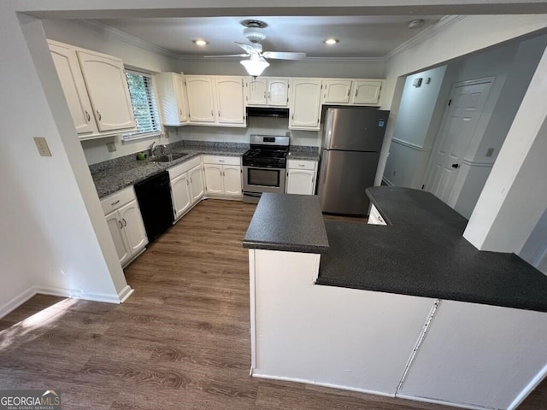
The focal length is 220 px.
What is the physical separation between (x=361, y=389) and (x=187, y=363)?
1145 mm

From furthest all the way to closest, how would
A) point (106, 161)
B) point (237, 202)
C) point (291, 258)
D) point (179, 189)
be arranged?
point (237, 202)
point (179, 189)
point (106, 161)
point (291, 258)

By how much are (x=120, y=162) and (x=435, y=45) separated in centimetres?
362

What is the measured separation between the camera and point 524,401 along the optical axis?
52.5 inches

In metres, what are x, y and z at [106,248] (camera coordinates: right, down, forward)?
(-1.34, 0.35, 1.74)

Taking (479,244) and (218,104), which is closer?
(479,244)

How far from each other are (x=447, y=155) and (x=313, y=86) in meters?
2.32

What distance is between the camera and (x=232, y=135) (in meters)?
4.09

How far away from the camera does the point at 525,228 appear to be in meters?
1.13

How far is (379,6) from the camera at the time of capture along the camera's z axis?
34.2 inches

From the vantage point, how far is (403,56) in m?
2.69

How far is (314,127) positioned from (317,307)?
3088 mm

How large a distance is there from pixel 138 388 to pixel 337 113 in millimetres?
3451

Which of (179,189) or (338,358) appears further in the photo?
(179,189)

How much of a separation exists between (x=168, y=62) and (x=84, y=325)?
3681 millimetres

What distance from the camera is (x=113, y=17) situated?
1.09 metres

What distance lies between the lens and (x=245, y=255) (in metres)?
2.53

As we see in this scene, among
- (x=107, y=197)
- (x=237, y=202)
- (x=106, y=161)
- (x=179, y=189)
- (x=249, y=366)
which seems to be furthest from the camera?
(x=237, y=202)

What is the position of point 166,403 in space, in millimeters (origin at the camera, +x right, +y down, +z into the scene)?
(-631, 1168, 1272)

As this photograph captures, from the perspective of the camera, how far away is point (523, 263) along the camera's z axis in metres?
1.13

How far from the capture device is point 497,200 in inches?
43.3

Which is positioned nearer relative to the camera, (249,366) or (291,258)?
(291,258)

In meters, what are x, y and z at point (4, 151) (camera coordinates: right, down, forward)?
(-1.79, -0.36, 1.44)
